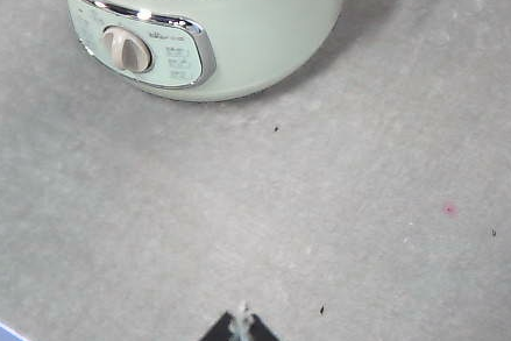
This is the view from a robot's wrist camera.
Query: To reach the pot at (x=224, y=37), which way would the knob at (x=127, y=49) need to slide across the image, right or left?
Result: right
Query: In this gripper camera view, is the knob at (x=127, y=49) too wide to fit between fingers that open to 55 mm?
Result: No
